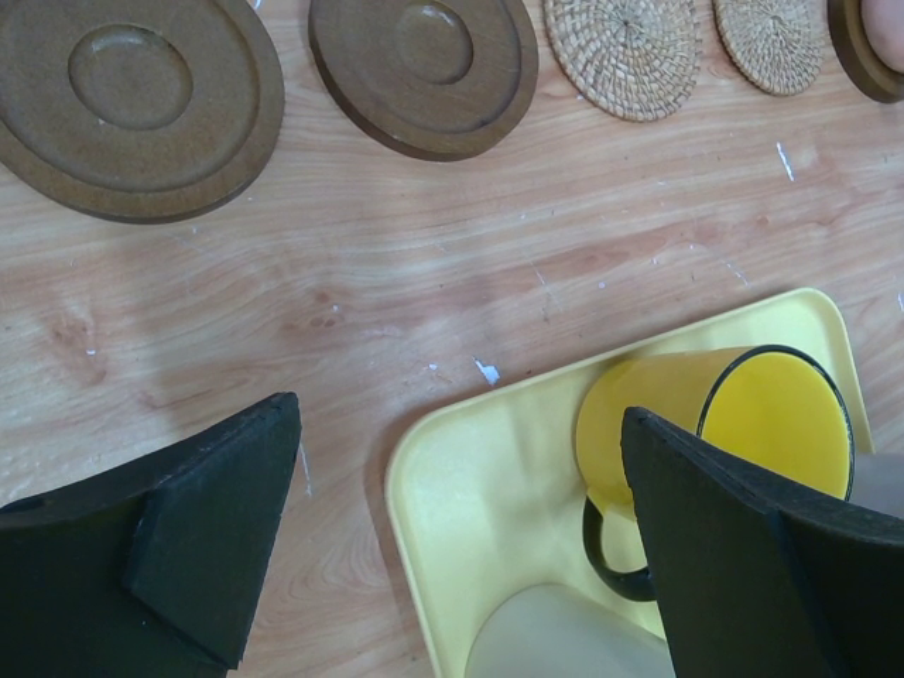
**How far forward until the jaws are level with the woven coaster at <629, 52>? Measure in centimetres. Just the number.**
23.8

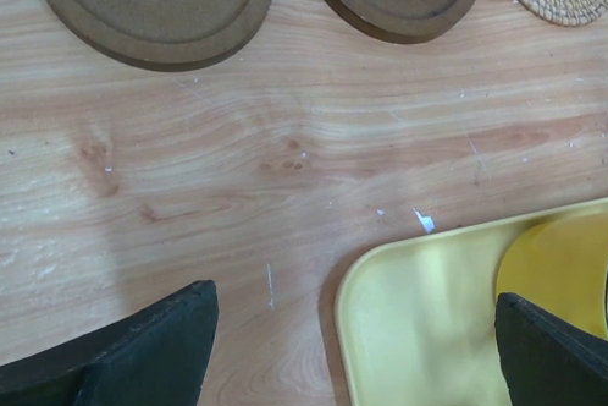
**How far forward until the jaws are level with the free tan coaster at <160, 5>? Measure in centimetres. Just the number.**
14.0

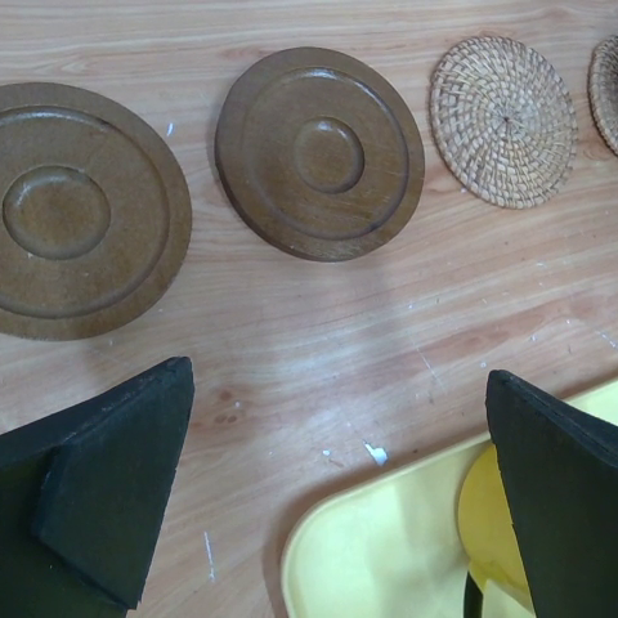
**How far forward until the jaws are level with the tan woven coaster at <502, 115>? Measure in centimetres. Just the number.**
20.4

